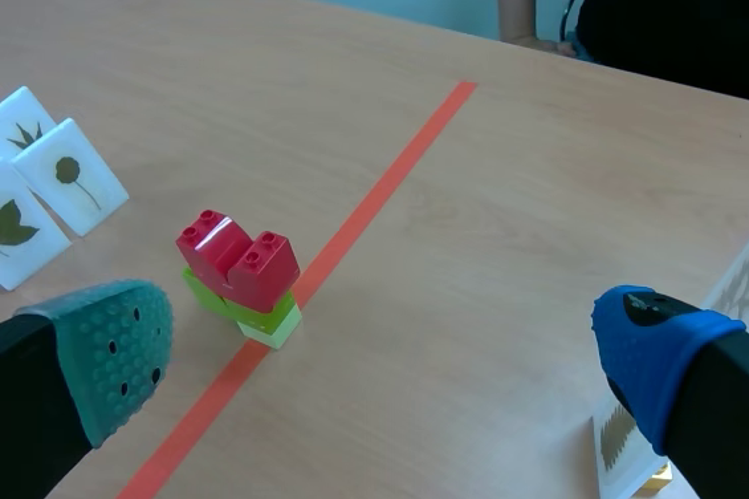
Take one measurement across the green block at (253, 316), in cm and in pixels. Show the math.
Actual size ≈ 3.8 cm
Opposite edges: (234, 319), (289, 311)
Size in the image = √((289 − 234)² + (319 − 311)²) = 56 px
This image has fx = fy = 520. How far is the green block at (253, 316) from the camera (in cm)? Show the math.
Depth = focal length × actual size / size in the image = 520 × 3.8 / 56 = 35.3 cm
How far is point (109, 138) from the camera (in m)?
0.524
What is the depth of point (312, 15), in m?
0.662
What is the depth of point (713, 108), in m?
0.547
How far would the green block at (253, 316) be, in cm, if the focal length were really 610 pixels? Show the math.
Depth = focal length × actual size / size in the image = 610 × 3.8 / 56 = 41.4 cm
